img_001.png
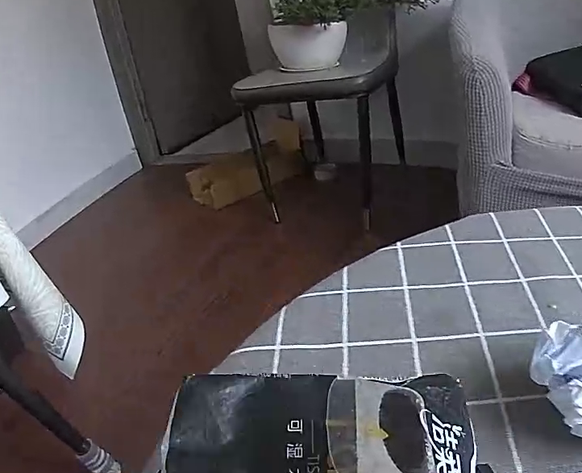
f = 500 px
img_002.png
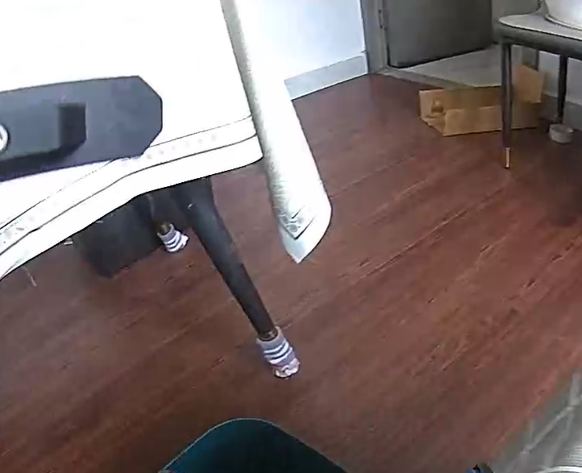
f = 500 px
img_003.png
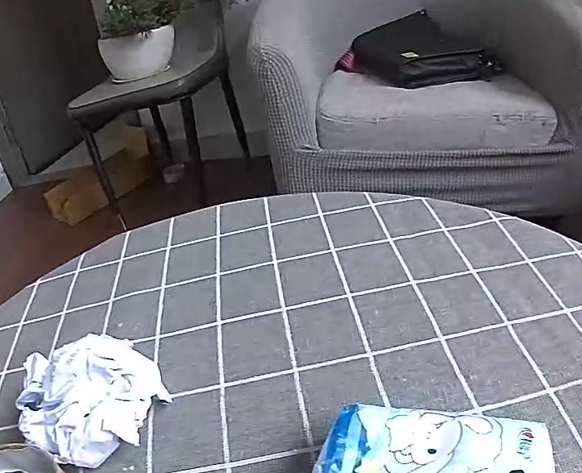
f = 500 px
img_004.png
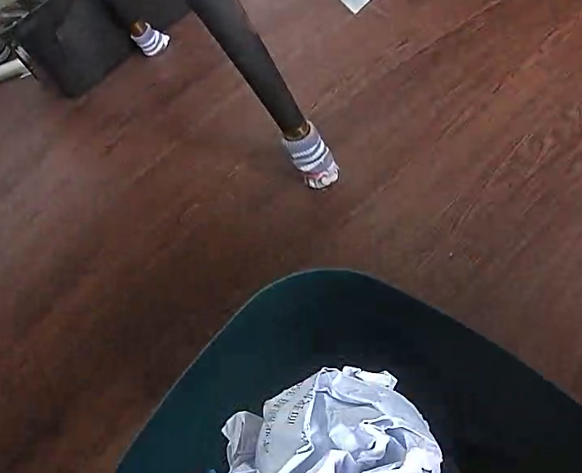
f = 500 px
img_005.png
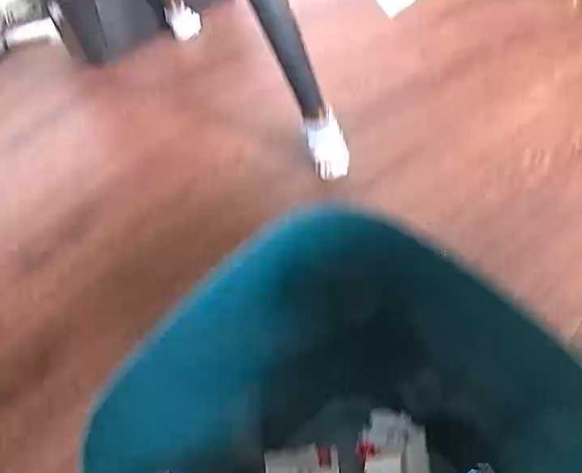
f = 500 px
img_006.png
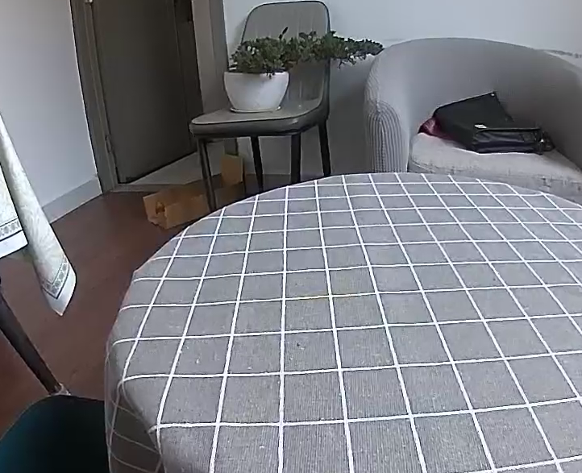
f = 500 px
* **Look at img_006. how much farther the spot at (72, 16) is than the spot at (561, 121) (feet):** 3
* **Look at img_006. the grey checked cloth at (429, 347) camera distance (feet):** 1
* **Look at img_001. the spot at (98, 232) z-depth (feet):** 6
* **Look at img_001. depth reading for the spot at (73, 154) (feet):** 7
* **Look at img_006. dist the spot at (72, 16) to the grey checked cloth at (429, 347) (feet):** 9
